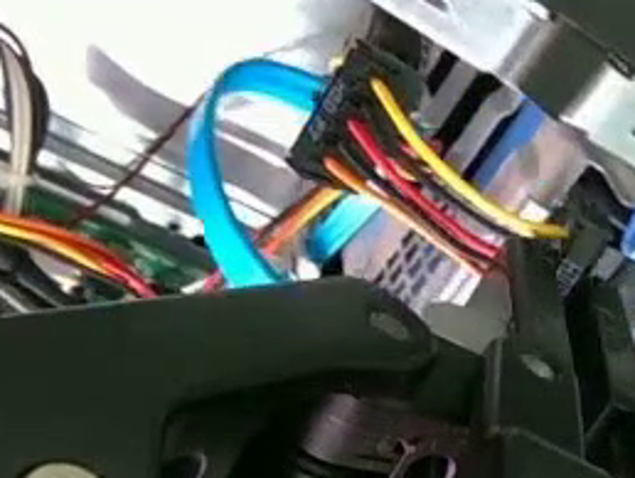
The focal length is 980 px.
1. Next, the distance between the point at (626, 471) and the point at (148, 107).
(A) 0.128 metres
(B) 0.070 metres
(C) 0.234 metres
(C) 0.234 metres
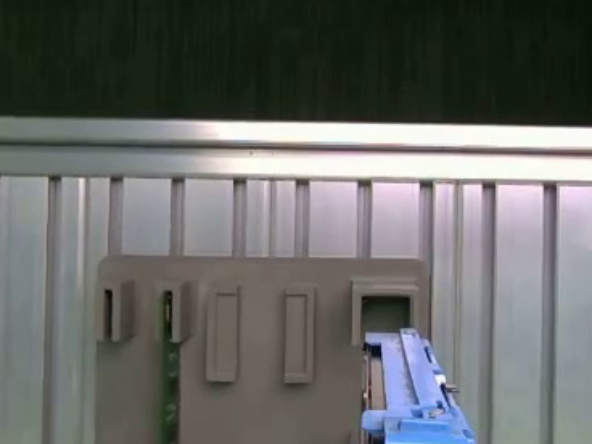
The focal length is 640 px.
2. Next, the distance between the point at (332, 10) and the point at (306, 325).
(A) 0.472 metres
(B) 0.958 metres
(B) 0.958 metres
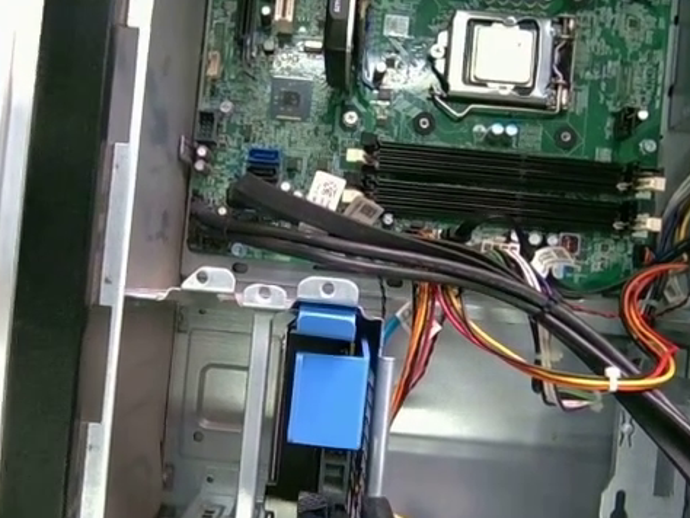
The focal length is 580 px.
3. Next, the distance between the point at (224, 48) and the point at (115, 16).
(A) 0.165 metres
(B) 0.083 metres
(A) 0.165 metres
